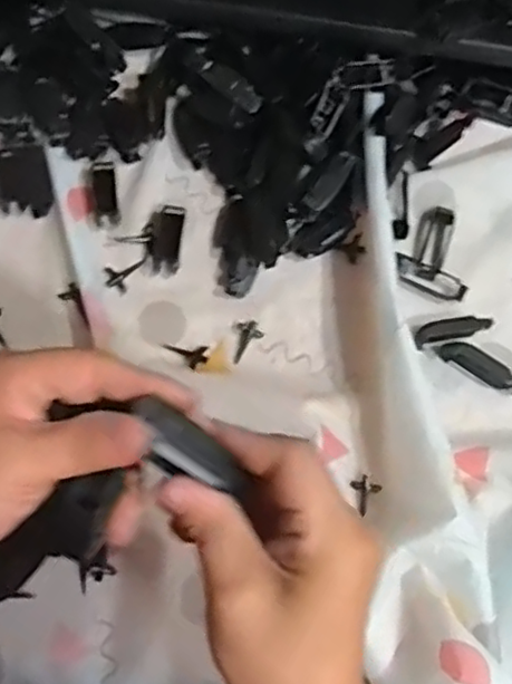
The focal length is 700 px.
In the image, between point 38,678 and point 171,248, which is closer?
point 38,678

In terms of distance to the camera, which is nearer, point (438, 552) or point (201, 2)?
point (438, 552)

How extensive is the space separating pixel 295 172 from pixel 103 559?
0.275 meters

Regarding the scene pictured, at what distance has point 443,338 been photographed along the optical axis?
0.468 m

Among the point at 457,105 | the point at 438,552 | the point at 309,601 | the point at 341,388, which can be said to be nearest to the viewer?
the point at 309,601

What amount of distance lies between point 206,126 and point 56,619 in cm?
33.6

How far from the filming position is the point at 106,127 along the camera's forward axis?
0.511 meters

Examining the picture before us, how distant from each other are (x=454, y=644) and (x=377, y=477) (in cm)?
9.8

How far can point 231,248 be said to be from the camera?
47.9cm

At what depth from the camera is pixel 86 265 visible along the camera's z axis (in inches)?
18.25

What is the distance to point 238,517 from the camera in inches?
10.18

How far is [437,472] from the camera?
393 millimetres

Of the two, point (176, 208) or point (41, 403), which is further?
point (176, 208)

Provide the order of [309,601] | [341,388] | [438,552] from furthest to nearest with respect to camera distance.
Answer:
[341,388]
[438,552]
[309,601]

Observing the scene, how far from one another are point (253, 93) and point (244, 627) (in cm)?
35.7

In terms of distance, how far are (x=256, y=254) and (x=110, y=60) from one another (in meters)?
0.185

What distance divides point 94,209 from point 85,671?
292 millimetres

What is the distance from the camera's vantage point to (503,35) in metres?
0.466

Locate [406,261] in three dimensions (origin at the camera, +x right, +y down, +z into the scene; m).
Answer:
(0.105, -0.056, 0.492)

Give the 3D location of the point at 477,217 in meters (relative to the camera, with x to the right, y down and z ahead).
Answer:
(0.159, -0.090, 0.503)

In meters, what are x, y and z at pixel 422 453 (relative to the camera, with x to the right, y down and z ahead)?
(0.094, 0.063, 0.403)

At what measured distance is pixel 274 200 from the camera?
47.3 centimetres

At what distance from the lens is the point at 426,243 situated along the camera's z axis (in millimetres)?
494
